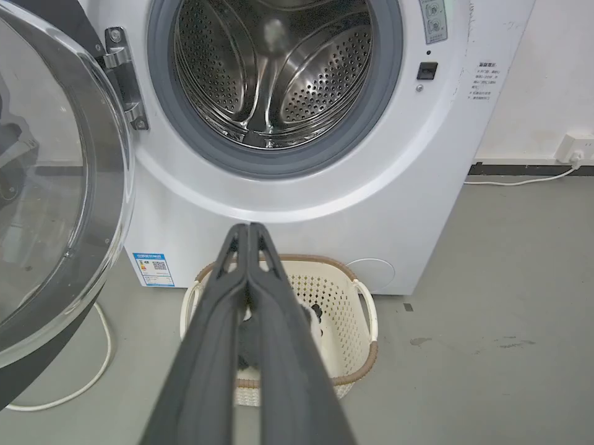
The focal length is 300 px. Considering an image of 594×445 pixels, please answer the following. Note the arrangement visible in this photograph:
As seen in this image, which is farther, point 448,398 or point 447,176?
point 448,398

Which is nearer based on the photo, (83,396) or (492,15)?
(492,15)

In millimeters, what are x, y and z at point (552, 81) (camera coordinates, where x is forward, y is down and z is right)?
(939, -414, 749)

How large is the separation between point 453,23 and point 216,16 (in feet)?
1.67

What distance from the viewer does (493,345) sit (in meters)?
0.65

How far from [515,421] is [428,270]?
13.11 inches

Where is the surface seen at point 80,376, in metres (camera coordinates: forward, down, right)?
(0.533, 0.302, -0.418)

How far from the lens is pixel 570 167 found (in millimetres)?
1109

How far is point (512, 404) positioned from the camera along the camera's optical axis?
0.56 meters

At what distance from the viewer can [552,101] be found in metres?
0.98

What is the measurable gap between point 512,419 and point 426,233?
34.0cm

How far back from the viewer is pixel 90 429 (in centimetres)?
47.1

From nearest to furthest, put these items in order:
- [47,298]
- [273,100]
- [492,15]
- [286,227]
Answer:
1. [47,298]
2. [492,15]
3. [286,227]
4. [273,100]

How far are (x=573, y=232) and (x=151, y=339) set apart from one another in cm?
114.2

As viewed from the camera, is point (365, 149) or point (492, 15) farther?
point (365, 149)

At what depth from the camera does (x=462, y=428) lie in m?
0.53

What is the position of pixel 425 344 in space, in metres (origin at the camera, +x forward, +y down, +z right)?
(0.639, 0.244, 0.252)

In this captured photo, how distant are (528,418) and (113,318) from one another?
0.81 meters

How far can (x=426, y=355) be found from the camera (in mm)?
623

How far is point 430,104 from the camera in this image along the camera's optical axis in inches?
17.30

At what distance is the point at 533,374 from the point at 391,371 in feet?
0.86

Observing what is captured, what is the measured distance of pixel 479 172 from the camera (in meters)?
1.12

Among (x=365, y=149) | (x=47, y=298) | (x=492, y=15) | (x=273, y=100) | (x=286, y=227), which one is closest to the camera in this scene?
(x=47, y=298)
